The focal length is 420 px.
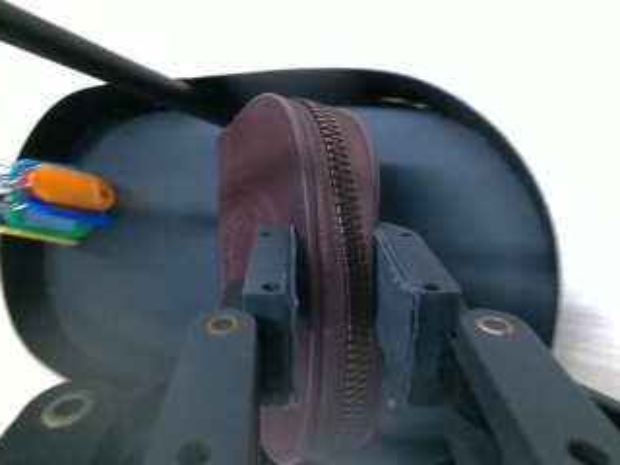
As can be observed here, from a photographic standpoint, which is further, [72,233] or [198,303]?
[72,233]

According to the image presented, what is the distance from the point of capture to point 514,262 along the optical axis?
143 mm

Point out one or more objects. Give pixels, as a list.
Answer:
- pouch (303, 262)

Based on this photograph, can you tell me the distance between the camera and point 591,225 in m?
0.14

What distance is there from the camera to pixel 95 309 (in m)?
0.25

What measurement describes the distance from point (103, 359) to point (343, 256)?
0.643 ft

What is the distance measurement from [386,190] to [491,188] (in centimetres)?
3.7

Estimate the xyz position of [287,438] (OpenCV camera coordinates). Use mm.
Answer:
(-7, 61, 124)

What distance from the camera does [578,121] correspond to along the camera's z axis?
0.461 ft

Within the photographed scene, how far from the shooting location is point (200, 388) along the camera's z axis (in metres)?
0.06

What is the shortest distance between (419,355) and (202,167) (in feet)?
0.54

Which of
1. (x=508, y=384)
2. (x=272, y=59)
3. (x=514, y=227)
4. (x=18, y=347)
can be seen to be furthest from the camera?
(x=18, y=347)

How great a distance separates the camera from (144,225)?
230 mm

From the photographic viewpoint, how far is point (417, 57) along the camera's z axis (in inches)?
6.63

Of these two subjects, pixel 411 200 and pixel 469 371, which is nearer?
pixel 469 371

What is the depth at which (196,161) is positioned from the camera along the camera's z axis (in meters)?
0.22

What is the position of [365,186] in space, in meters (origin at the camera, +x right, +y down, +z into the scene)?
(0.014, -0.012, 0.111)

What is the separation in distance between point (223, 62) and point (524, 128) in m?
0.15
